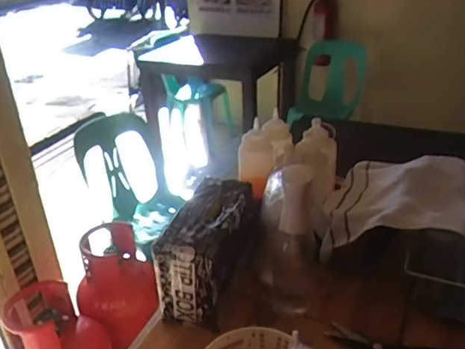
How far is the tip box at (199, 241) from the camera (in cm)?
85.2
